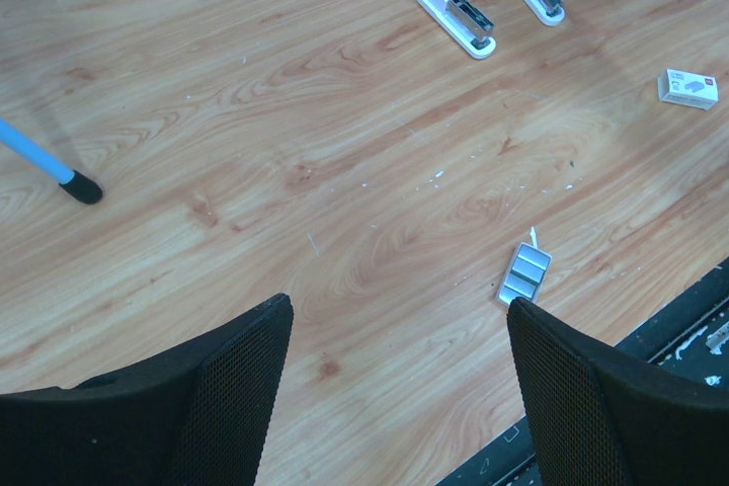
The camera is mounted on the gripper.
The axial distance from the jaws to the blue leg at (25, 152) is 164 millimeters.
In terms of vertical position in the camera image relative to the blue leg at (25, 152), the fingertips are further down.
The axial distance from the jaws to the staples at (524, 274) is 141 millimeters.
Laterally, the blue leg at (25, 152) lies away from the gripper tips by 270 millimeters left.
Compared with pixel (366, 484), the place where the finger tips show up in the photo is higher.
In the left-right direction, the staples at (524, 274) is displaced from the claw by 103 millimeters right.
